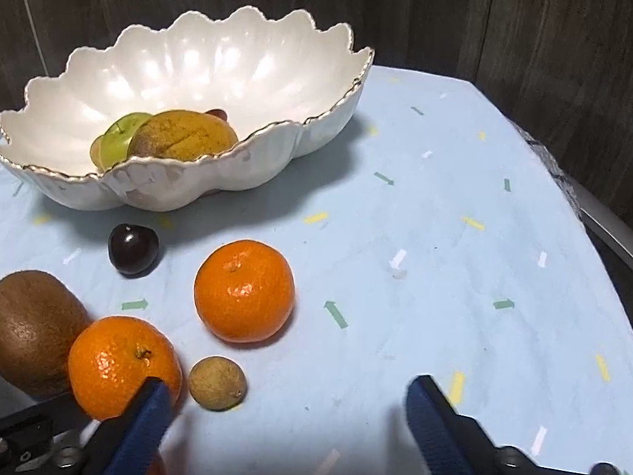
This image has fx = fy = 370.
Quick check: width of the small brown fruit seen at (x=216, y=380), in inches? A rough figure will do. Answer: 1
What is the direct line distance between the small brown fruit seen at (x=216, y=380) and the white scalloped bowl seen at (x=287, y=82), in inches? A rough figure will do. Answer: 11
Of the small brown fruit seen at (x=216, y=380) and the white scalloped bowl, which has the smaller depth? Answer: small brown fruit
